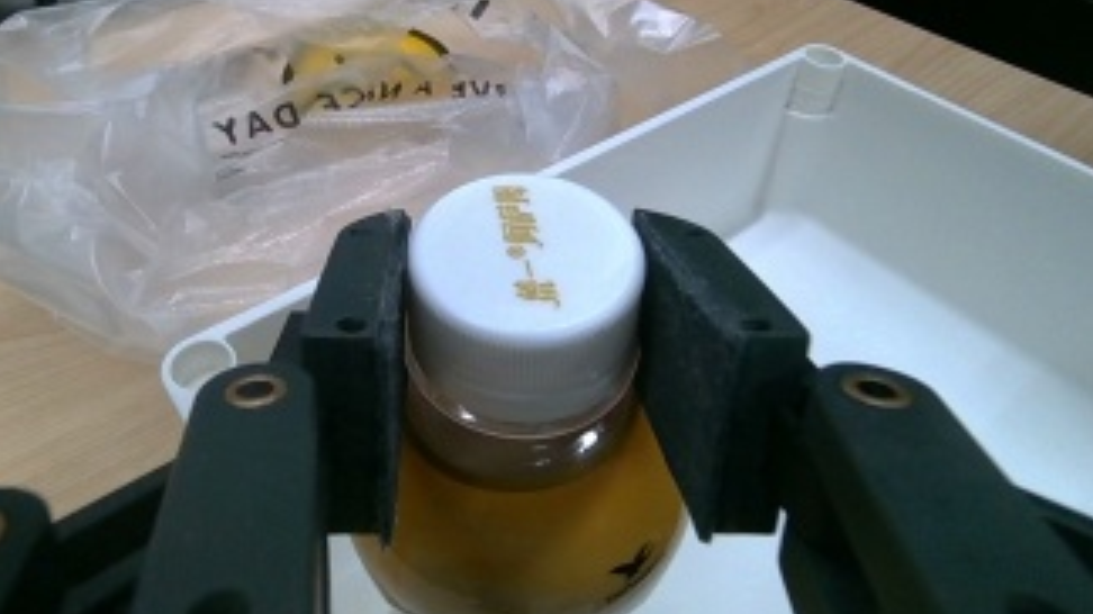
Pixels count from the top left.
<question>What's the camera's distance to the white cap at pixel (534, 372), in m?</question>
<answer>about 0.079 metres</answer>
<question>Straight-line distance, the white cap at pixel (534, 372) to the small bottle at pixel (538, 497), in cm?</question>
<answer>about 1.7 centimetres</answer>
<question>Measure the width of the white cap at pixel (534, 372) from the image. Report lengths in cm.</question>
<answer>about 2.5 centimetres</answer>
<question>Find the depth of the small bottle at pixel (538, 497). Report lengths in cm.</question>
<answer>about 8.5 centimetres</answer>
